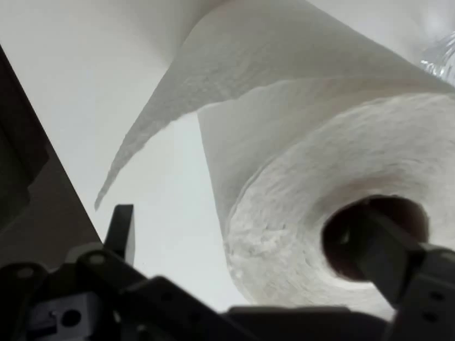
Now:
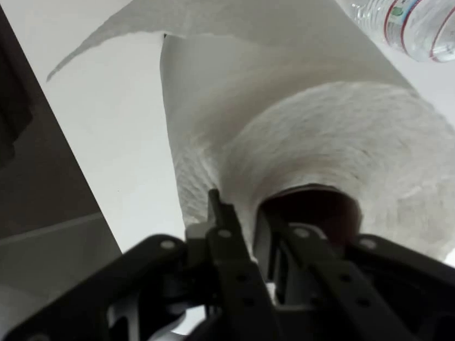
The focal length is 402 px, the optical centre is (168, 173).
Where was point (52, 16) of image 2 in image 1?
[70, 80]
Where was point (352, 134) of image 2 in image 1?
moved
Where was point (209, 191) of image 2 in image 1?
moved
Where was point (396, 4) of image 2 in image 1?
out of view
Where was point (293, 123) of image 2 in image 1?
moved
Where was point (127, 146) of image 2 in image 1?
[153, 218]
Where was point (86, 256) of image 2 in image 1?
hidden
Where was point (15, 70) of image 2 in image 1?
[31, 110]
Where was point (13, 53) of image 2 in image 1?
hidden
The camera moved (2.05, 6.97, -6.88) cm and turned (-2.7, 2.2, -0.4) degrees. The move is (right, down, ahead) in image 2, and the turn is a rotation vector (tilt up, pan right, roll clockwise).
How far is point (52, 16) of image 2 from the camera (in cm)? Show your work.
In image 1: (70, 80)
Lens distortion: small
With the camera's turn undone = (70, 80) rotated by (2.7, -2.2, 0.4) degrees = (53, 58)
Parallax in y = 58 - 16 = 42 px
Pixels from centre = 58 - 173 = -115 px
Depth = (focal length × move down - pixels from centre × move ahead) / parallax = (402 × 6.97 - (-115) × (-6.88)) / 42 = (2801.94 - 791.2) / 42 = 2010.74 / 42 = 47.9 cm
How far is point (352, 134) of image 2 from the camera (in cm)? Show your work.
In image 1: it moved, so can't triangulate
Depth by eye ≈ 13.7 cm
